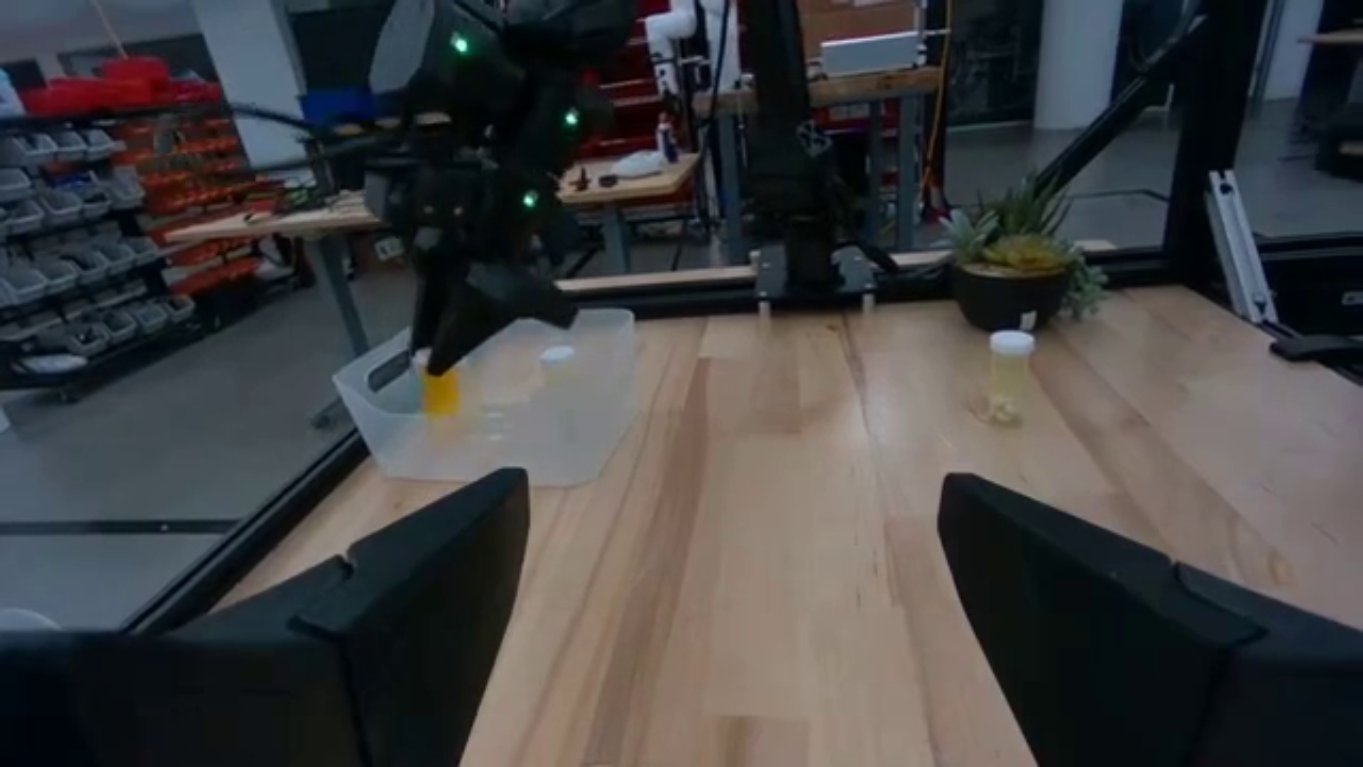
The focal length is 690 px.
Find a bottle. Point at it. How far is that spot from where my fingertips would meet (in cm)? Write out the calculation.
Where the fingertips would meet: pixel (751, 511), depth ~ 11.0 cm
Bottle: pixel (1010, 341), depth ~ 45.7 cm
Forward = object depth - fingertip depth = 45.7 - 11.0 = 34.7 cm
Right of the fingertips ~ 20.5 cm
Down from the fingertips ~ -5.1 cm
Distance = sqrt(forward**2 + right**2 + down**2) = sqrt(34.7**2 + 20.5**2 + (-5.1)**2) = 40.6 cm
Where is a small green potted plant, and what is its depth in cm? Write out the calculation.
Pixel: (1025, 275)
Opposite edges: (990, 201), (1045, 321)
Size in pixels = sqrt((1045 - 990)**2 + (321 - 201)**2) = 132 px
Actual size ~ 12.2 cm
Distance = focal length * actual size / size in pixels = 690 * 12.2 / 132 = 63.8 cm
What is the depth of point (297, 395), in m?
3.03
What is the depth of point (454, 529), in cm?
8.0
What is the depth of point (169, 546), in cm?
205.4
